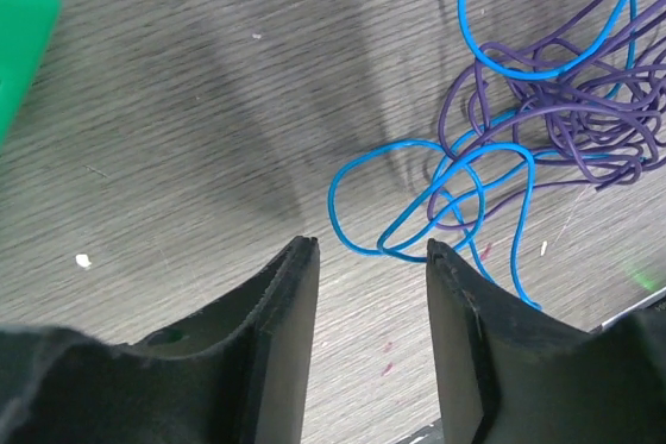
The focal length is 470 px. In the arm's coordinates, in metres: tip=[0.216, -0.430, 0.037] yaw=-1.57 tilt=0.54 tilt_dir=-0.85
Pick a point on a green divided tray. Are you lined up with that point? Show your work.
Green divided tray: at (30, 8)
Where the gripper would land: (348, 216)
Gap right in the picture ≈ -0.066 m
Gap up in the picture ≈ 0.078 m
Picture right, in the arm's axes = (cos(yaw), sin(yaw)) = (cos(-1.57), sin(-1.57)) = (0.001, -1.000)
Picture up, in the arm's axes = (-sin(yaw), cos(yaw)) = (1.000, 0.001)
Move = gap right × picture right + gap up × picture up = -0.066 × (0.001, -1.000) + 0.078 × (1.000, 0.001) = (0.078, 0.066) m
Target = tip + move = (0.216, -0.430) + (0.078, 0.066) = (0.294, -0.364) m
Distance to move = √(0.078² + 0.066²) = 0.102 m
Lined up (within 0.02 m)? 0.102 ≥ 0.02, so no
